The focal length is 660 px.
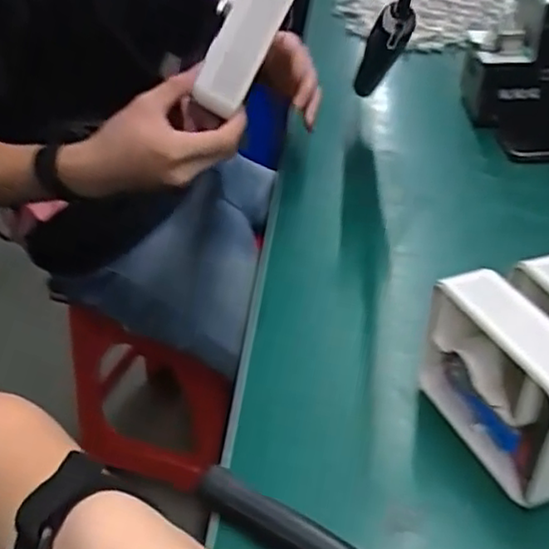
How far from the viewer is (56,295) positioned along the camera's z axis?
1036 mm

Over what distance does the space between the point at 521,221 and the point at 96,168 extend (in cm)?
41.3

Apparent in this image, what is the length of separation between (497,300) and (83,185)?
1.355 feet

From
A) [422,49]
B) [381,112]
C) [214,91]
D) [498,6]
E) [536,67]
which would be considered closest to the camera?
[214,91]

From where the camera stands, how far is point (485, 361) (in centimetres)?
40.8

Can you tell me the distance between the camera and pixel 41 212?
35.62 inches

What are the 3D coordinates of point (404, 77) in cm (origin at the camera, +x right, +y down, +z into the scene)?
(20.2, -30.2, 103.7)

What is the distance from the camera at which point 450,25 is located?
3.708ft

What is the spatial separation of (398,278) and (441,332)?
0.166 metres

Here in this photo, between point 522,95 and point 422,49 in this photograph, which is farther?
point 422,49

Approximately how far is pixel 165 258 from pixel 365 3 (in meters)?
0.658

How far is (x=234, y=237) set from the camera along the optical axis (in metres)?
0.962

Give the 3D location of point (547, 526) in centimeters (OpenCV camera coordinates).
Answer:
(16.6, 15.3, 39.2)

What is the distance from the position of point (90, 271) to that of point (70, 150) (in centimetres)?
30.0

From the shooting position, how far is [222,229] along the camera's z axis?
3.142 ft

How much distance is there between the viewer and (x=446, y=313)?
432mm

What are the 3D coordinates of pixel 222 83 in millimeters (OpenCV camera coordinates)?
(-46, -167, 590)

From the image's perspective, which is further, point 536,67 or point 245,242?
point 245,242

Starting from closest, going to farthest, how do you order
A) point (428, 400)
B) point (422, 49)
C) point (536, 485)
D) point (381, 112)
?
1. point (536, 485)
2. point (428, 400)
3. point (381, 112)
4. point (422, 49)

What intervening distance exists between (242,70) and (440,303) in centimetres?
28.0

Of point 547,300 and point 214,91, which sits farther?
point 214,91

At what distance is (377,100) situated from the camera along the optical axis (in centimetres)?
93.4

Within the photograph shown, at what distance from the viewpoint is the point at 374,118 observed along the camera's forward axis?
0.892 meters
